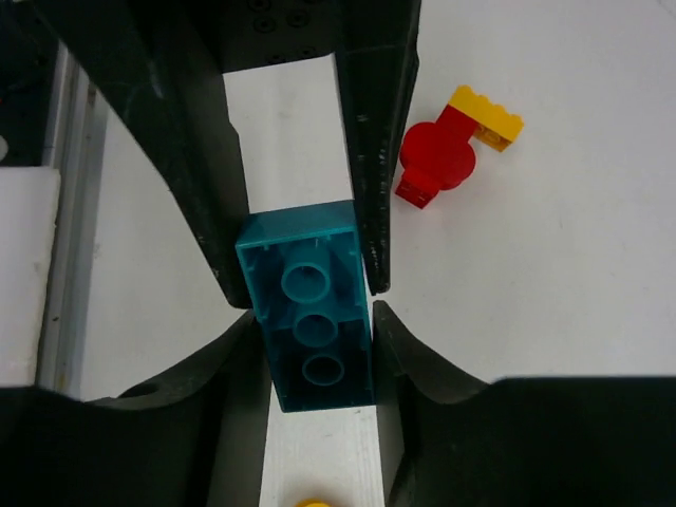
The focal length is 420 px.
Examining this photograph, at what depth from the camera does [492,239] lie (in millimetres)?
386

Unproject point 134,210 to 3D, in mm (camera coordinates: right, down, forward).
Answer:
(-177, -39, 357)

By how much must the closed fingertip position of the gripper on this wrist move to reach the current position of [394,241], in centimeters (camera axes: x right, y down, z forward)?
(5.4, -3.3, 22.6)

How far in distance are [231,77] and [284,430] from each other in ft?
1.068

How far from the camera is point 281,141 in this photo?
1.282 ft

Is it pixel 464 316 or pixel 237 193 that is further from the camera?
pixel 464 316

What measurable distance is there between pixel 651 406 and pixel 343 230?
0.078 meters

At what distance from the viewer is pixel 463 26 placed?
45.1 centimetres

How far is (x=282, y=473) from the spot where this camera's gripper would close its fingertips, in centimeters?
22.3

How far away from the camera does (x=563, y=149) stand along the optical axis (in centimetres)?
42.1

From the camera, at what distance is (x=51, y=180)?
1.159ft

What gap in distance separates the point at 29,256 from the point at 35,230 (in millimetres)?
22

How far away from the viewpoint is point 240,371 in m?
0.090

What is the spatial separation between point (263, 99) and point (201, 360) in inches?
14.05

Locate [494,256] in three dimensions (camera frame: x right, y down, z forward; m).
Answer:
(0.142, 0.000, 0.382)

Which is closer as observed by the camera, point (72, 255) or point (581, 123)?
point (72, 255)

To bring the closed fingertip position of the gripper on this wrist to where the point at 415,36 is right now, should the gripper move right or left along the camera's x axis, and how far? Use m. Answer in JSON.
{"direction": "right", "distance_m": 0.020}

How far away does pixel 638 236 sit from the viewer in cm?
40.3

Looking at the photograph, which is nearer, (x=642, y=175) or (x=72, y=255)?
(x=72, y=255)

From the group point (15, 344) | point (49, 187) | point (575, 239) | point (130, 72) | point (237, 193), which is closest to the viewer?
point (130, 72)

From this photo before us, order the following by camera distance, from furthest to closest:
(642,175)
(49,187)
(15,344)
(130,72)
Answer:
(642,175) → (49,187) → (15,344) → (130,72)

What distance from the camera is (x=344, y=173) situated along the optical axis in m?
0.388

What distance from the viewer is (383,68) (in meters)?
0.082

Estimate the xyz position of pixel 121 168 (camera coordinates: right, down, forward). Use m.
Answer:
(-0.193, -0.078, 0.367)

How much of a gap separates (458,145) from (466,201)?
69 mm

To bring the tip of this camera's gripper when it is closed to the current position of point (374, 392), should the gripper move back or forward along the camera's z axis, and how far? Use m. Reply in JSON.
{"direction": "back", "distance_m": 0.021}

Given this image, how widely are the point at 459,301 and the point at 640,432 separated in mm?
346
